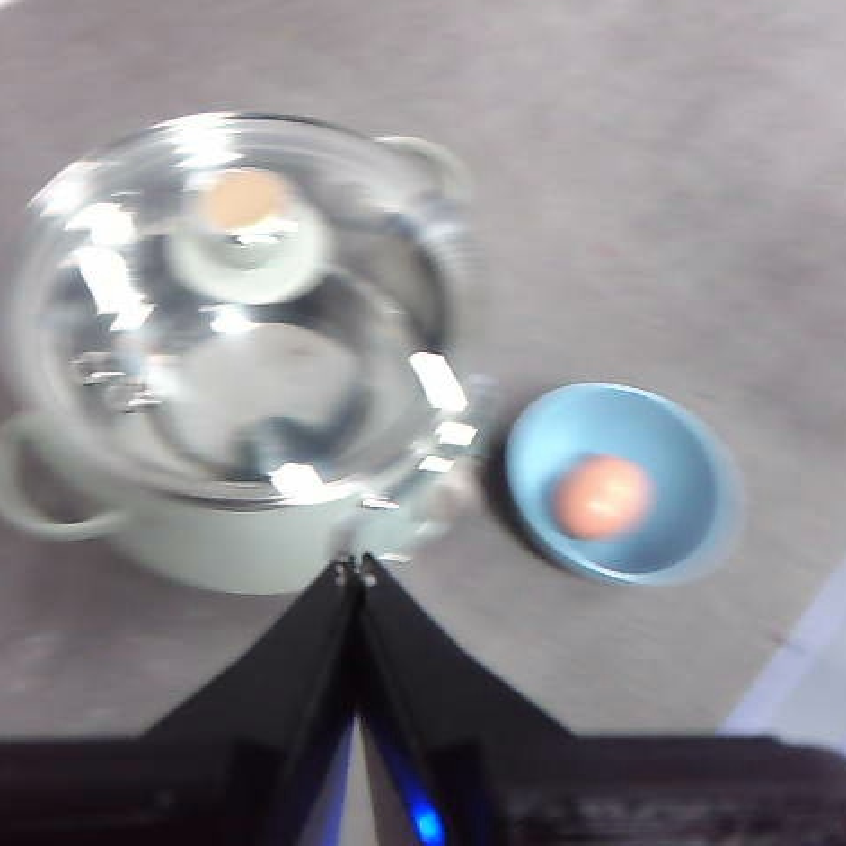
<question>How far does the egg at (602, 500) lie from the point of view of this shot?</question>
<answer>Approx. 46.1 centimeters</answer>
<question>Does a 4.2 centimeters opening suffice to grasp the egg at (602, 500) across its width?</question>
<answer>Nope</answer>
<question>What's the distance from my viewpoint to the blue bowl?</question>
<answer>Approx. 48.9 centimeters</answer>
